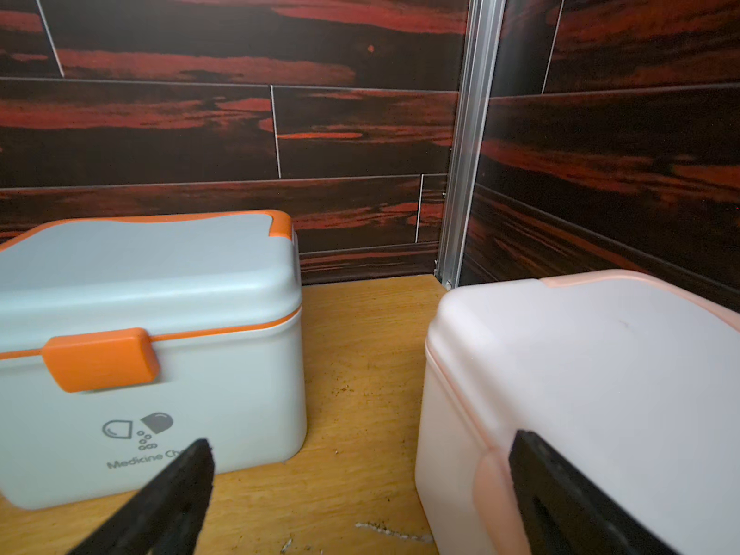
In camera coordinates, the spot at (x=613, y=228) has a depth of 29.0 cm.
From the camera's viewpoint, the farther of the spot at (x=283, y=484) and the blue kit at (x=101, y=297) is the spot at (x=283, y=484).
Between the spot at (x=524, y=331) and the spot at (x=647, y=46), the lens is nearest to the spot at (x=524, y=331).
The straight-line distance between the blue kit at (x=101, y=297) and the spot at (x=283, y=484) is 17.3 cm.
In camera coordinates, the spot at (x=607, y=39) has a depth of 28.0 cm.
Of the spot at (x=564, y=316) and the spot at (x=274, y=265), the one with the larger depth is the spot at (x=274, y=265).
